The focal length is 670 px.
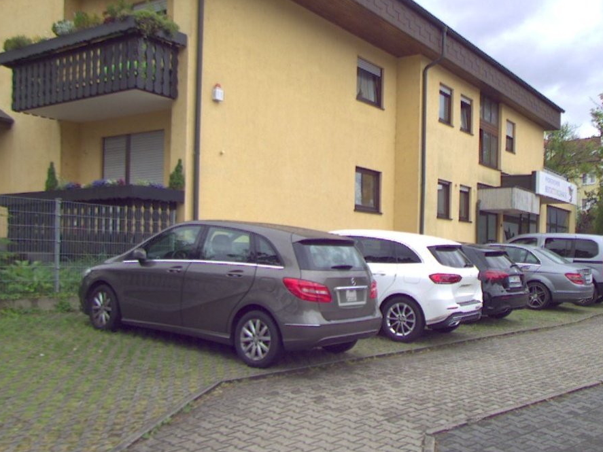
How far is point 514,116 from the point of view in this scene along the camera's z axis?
25339mm

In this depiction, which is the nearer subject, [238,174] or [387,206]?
[238,174]

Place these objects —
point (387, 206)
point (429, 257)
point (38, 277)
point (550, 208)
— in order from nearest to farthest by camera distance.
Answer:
point (429, 257) → point (38, 277) → point (387, 206) → point (550, 208)

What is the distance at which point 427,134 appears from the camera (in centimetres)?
1933

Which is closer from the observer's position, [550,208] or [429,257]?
[429,257]

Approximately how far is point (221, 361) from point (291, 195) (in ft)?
26.7

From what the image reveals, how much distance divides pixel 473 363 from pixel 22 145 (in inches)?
474

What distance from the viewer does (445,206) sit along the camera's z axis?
20.8 m

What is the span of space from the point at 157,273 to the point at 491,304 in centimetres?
622

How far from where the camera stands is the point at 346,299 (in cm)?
754

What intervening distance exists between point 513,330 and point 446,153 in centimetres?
976

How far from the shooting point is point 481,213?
22291mm

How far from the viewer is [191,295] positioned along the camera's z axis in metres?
8.00

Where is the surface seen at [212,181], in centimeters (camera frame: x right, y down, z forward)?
(-174, -83, 1327)

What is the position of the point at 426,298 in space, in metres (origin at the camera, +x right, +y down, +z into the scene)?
(1.78, 1.00, 9.55)

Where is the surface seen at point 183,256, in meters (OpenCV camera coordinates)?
(-1.44, 0.37, 8.33)

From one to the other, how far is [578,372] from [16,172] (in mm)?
13212

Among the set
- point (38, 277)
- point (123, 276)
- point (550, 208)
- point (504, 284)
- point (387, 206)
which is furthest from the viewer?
point (550, 208)

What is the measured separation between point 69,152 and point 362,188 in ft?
27.1

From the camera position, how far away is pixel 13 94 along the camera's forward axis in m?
14.3

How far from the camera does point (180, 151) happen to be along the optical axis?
1283cm

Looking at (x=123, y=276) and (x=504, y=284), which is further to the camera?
(x=504, y=284)

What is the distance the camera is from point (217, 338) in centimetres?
777
